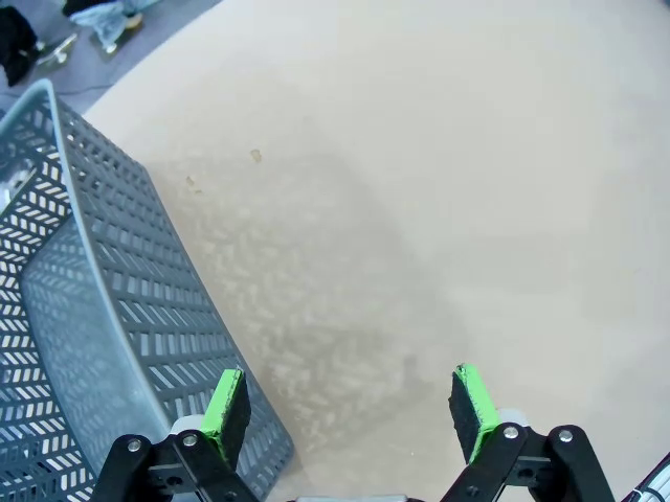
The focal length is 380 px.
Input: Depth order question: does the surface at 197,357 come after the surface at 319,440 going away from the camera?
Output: No.
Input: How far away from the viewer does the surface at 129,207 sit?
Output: 219 mm.
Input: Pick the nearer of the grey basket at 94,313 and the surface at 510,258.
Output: The surface at 510,258.
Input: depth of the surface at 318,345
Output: 251 mm.
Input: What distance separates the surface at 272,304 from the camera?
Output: 260 mm.
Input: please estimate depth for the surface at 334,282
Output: 256 mm.
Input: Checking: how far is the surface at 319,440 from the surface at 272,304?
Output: 101 mm.
